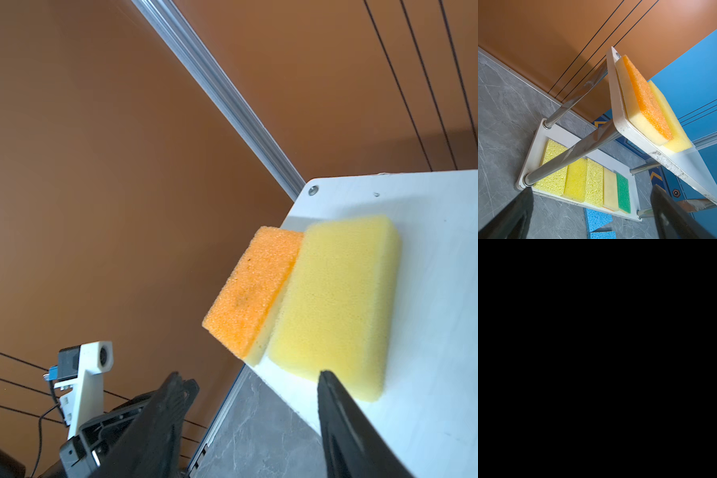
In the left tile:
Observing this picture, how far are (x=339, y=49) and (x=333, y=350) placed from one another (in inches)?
16.20

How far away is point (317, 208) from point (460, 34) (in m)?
0.257

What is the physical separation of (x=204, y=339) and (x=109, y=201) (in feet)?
1.227

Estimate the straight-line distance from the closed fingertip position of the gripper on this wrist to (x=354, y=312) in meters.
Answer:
0.098

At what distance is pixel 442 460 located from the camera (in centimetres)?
12.2

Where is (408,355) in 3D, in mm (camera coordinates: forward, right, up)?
(154, 99, -64)

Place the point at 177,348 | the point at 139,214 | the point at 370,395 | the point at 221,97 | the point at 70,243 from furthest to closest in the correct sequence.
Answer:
the point at 177,348
the point at 221,97
the point at 139,214
the point at 70,243
the point at 370,395

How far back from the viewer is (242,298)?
0.250m

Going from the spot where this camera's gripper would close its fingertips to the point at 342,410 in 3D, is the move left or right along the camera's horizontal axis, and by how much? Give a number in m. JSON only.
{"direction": "right", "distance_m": 0.025}

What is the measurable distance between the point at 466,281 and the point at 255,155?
23.03 inches

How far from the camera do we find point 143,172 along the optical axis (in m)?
0.553

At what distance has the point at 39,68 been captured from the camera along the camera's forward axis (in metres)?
0.447

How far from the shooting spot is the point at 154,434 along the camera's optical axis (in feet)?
0.231

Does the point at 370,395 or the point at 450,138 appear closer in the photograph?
the point at 370,395

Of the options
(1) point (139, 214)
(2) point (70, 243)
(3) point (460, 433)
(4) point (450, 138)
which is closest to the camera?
(3) point (460, 433)

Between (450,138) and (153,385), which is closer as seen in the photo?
(450,138)

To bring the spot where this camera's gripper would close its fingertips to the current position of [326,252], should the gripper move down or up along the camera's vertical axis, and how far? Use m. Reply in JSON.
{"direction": "up", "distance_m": 0.039}

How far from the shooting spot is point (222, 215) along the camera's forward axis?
0.660m

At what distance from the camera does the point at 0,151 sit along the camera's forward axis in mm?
437

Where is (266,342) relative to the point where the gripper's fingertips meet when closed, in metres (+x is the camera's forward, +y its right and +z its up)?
(0.128, 0.020, -0.032)

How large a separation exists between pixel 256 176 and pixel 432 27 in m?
0.442

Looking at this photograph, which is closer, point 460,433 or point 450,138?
point 460,433

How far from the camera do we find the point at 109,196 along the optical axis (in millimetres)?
527

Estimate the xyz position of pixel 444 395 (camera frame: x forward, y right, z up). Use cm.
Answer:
(13.4, 10.5, -7.4)

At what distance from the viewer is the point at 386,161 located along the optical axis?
0.511m

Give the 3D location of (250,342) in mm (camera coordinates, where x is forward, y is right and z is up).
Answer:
(218, 10, -78)

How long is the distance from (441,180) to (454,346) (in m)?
0.120
